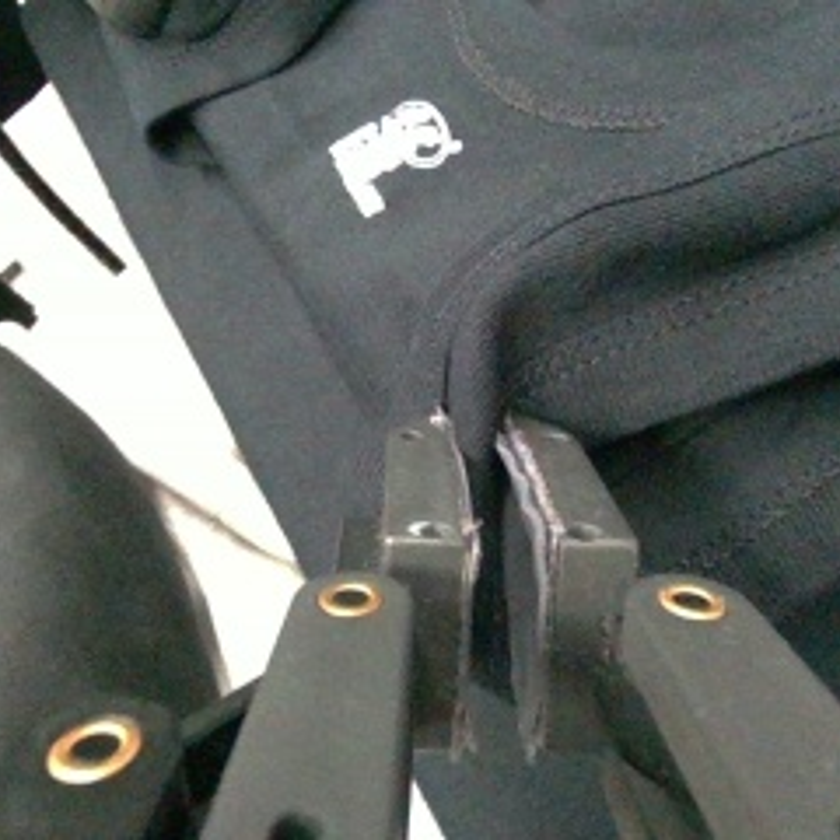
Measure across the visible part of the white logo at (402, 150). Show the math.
Real size ≈ 2.3 cm
Endpoints: (343, 186), (445, 125)
Apparent size = √((445 − 343)² + (186 − 125)²) = 119 px
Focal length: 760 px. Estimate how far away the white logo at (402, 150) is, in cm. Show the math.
Depth = focal length × real size / apparent size = 760 × 2.3 / 119 = 14.7 cm
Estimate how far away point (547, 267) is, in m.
0.095
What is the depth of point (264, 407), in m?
0.164
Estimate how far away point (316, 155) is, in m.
0.159
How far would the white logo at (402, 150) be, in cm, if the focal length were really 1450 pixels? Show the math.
Depth = focal length × real size / apparent size = 1450 × 2.3 / 119 = 28.0 cm
